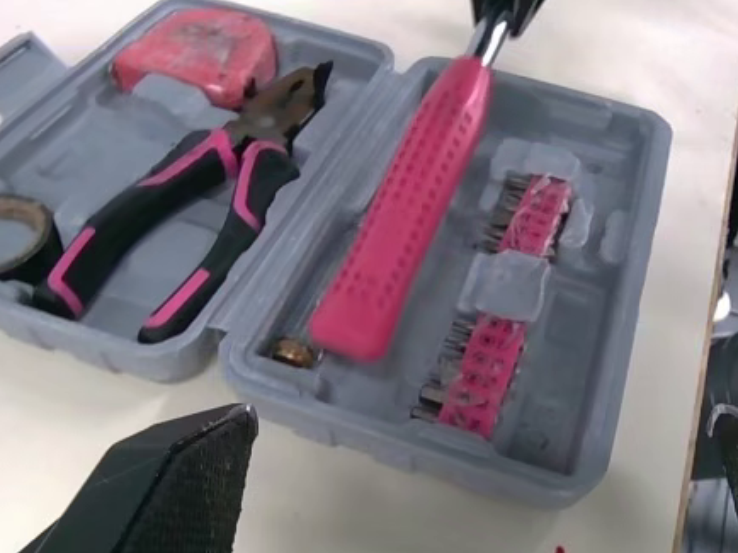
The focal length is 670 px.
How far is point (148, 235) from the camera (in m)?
0.240
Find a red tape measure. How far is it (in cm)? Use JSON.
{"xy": [198, 50], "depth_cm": 29.4}
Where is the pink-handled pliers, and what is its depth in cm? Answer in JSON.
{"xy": [170, 194], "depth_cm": 24.6}
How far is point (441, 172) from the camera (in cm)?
20.5
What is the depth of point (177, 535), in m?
0.073
